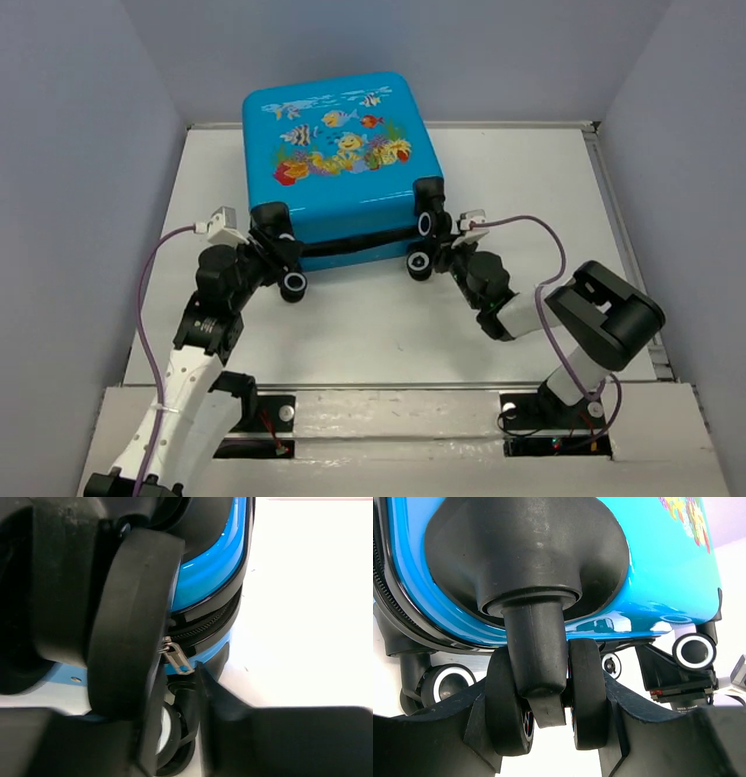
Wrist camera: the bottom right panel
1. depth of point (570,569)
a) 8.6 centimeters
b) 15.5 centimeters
a
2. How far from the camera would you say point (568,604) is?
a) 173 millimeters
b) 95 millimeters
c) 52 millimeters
b
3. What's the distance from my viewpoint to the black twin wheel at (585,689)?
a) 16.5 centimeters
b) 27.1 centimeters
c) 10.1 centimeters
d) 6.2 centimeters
c
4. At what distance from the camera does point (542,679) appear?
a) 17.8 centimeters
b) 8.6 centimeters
b
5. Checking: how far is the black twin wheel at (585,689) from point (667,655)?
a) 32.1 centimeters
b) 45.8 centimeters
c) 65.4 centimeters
a
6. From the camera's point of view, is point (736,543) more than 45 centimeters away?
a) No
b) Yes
b
